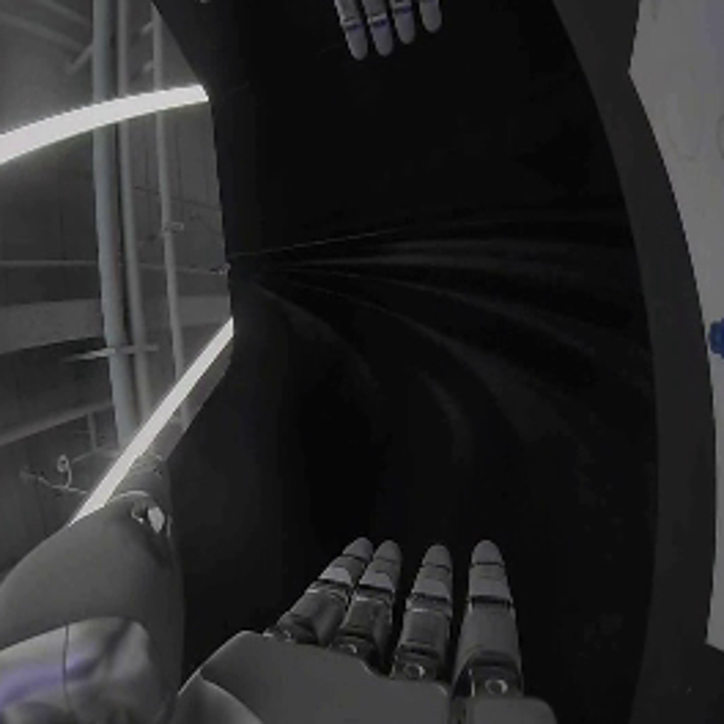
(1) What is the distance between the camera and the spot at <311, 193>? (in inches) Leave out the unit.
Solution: 54.8
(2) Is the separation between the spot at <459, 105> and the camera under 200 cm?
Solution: yes
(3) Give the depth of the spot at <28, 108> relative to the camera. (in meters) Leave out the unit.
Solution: 1.594
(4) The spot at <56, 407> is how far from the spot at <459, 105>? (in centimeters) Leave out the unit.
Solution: 252.4
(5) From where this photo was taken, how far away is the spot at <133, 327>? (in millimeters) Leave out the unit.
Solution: 1943
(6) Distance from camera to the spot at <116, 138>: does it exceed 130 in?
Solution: no
